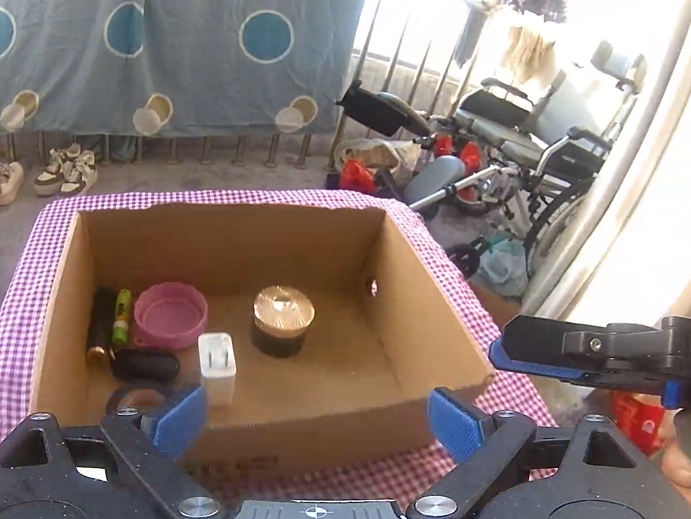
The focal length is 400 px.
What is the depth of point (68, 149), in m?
1.260
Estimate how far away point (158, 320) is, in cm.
36.0
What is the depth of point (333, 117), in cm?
158.1
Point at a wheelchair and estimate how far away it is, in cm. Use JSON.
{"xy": [531, 148], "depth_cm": 119.8}
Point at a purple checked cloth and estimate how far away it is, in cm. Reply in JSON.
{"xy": [5, 330], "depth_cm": 31.2}
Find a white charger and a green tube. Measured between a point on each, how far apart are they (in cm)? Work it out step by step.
White charger: pixel (217, 367), depth ≈ 29.8 cm
Green tube: pixel (120, 316), depth ≈ 34.6 cm
Gap across the image ≈ 11.4 cm
Depth gap = 34.6 - 29.8 = 4.8 cm
Distance = sqrt(gap across the image^2 + depth gap^2) = sqrt(11.4^2 + 4.8^2) = 12.4 cm
